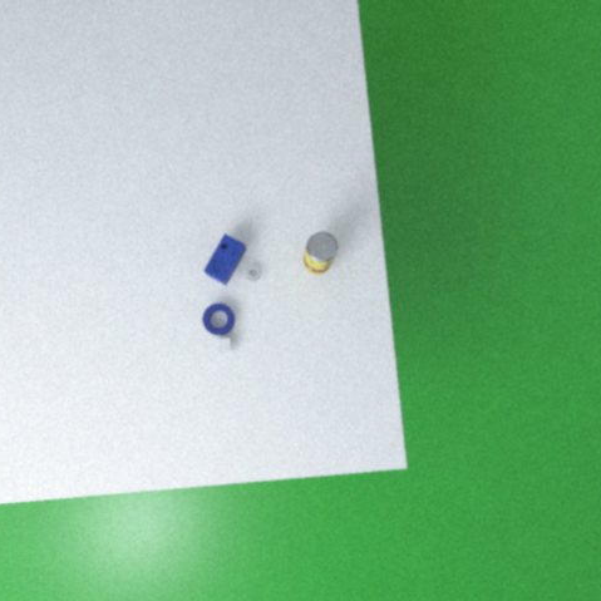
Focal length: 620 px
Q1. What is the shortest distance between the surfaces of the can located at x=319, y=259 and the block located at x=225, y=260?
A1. roughly 11 cm

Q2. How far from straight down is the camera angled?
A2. roughly 7 degrees

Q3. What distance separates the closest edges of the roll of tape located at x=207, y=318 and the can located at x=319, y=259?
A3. roughly 16 cm

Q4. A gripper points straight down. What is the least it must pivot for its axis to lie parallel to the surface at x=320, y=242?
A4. roughly 90 degrees

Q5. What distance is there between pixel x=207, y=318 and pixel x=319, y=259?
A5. roughly 24 cm

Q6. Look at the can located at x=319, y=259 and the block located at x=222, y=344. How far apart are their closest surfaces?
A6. roughly 19 cm

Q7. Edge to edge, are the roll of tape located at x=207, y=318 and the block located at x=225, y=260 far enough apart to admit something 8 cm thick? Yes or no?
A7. no

